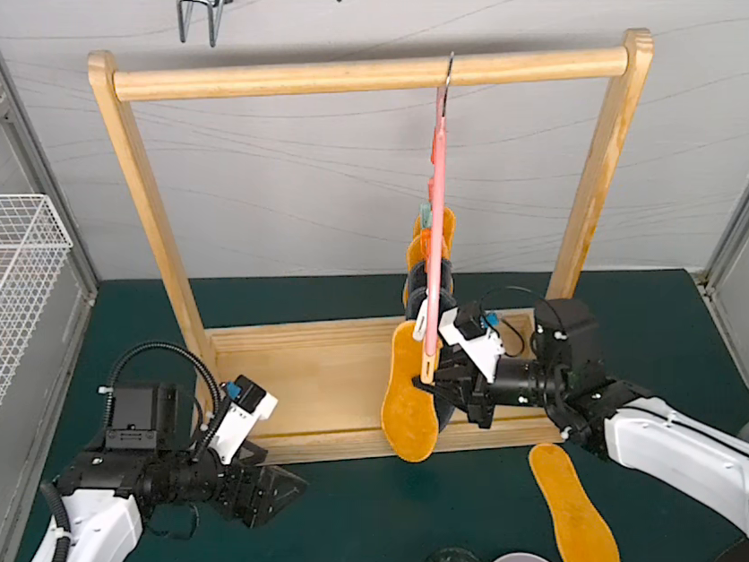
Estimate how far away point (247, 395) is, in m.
0.711
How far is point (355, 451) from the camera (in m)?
0.976
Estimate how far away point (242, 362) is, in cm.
109.3
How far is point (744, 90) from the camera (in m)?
0.986
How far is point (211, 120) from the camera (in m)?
1.021
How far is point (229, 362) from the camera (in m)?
1.110
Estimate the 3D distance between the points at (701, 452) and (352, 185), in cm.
73.2
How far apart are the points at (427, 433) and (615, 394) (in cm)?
27.4
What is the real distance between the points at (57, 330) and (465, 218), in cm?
76.9
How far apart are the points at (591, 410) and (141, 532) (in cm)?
44.8
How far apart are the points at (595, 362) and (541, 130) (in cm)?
49.5
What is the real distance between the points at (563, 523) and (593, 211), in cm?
43.8
